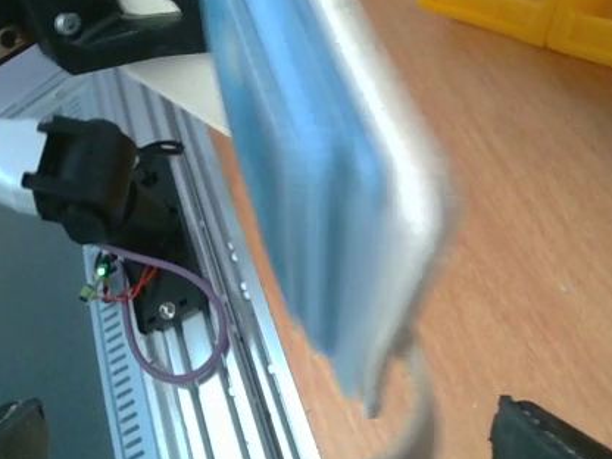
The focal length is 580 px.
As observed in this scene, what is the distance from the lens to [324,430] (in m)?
0.42

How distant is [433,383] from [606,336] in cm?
11.2

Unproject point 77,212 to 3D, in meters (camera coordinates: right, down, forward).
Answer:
(-0.174, -0.013, 0.428)

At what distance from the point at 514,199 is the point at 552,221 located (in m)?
0.03

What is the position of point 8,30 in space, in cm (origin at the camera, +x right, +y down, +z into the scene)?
(-9.6, -6.4, 17.9)

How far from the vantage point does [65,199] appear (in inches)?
16.41

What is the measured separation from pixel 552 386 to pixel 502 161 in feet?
0.55

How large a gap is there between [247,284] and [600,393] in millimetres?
269

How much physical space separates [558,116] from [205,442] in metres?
0.37

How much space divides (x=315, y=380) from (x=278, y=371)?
0.03 metres

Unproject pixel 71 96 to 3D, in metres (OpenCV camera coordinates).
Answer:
(-0.293, -0.166, 0.702)

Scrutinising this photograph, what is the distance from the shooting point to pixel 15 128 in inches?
16.61

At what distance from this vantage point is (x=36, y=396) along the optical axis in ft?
1.74

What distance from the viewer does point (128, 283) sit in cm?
52.7

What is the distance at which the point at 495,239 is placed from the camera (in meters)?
0.43

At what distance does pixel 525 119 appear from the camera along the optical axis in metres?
0.45

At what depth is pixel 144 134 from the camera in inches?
24.42

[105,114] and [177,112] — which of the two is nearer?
[177,112]

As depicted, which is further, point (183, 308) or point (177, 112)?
point (177, 112)

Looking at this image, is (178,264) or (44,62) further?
(44,62)

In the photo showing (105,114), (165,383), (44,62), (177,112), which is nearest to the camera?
(165,383)

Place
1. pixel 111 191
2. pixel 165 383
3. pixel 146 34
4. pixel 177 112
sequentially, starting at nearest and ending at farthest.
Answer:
pixel 146 34 → pixel 111 191 → pixel 165 383 → pixel 177 112

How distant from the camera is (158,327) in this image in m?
0.50
